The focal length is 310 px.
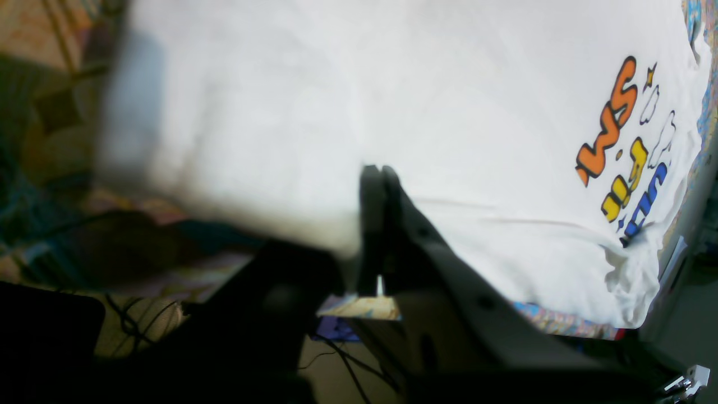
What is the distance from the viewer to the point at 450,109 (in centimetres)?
14.4

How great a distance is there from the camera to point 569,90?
18.6cm

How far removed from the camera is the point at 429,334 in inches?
3.06

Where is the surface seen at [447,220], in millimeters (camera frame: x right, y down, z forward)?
(42, 8, 155)

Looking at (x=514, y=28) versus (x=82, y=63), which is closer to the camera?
(x=82, y=63)

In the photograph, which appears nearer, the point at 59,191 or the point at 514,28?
the point at 59,191

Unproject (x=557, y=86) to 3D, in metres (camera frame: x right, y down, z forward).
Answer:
(0.114, -0.070, 0.180)

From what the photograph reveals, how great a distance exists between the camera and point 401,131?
0.440 ft

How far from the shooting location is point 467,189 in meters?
0.158

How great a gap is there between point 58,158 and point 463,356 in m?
0.108

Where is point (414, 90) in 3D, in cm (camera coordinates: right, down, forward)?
(2.2, -5.0, 13.2)

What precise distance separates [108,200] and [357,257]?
0.072m

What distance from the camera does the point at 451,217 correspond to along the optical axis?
15.6 cm

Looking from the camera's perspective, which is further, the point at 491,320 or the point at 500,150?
the point at 500,150

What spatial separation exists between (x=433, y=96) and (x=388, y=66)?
0.090ft

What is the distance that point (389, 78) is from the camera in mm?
124

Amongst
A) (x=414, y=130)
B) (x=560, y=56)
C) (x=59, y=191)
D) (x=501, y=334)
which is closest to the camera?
(x=501, y=334)

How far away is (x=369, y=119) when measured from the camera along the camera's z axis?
12.6cm

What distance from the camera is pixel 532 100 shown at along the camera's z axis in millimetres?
170

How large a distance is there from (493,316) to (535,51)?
0.527 feet

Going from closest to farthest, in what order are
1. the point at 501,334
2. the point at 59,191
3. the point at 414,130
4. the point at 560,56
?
the point at 501,334 → the point at 59,191 → the point at 414,130 → the point at 560,56

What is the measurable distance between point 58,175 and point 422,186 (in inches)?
4.93
